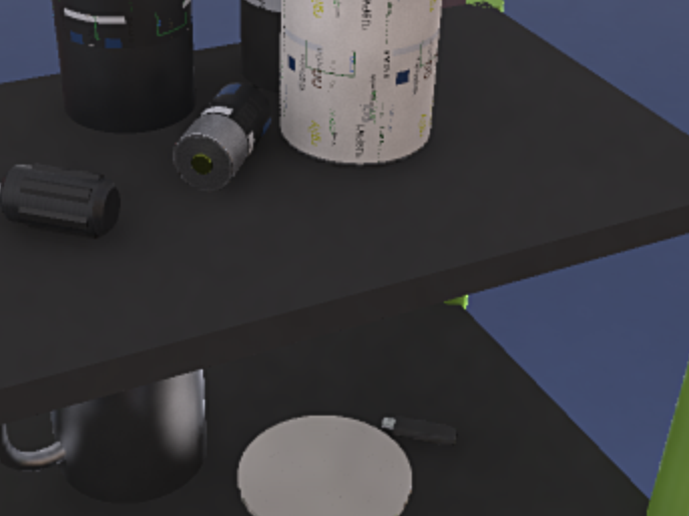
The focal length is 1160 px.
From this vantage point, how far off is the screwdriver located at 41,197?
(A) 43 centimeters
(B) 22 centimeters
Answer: A
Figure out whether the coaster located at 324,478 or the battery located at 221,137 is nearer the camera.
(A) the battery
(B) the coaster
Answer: A
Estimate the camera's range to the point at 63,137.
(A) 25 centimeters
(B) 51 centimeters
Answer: B
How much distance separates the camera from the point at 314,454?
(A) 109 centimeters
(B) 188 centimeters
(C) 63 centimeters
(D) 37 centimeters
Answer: C
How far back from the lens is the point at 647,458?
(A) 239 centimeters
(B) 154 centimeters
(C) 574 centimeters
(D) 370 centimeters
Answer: A
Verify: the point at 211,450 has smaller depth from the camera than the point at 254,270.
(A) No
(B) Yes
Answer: A
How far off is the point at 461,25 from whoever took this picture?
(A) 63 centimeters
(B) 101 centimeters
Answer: A
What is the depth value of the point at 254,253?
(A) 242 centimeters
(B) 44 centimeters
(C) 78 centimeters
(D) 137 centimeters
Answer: B
